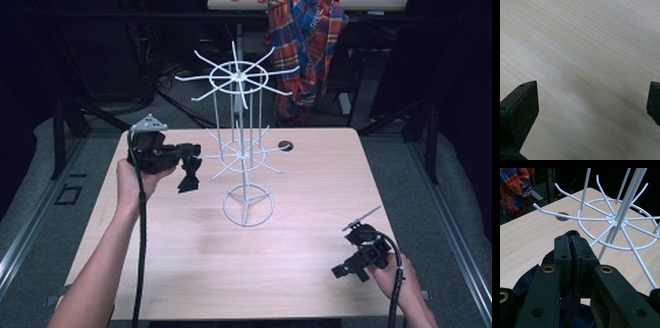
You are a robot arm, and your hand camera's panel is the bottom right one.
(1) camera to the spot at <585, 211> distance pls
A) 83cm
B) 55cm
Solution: B
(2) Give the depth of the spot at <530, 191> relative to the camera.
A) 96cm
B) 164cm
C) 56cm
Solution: A
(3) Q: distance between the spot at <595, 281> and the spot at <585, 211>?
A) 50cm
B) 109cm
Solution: A
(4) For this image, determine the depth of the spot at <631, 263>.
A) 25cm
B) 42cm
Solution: B
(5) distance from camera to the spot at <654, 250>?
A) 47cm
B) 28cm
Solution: A
